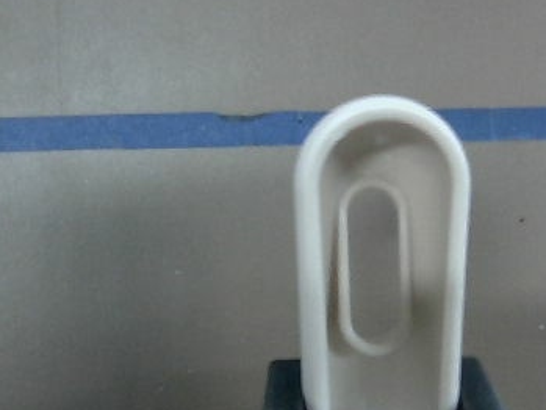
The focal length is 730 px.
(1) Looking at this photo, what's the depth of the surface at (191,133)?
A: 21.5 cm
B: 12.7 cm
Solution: A
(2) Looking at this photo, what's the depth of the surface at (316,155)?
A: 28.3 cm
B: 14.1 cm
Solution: B
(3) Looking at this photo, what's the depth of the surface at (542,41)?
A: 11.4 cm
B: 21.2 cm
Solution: B
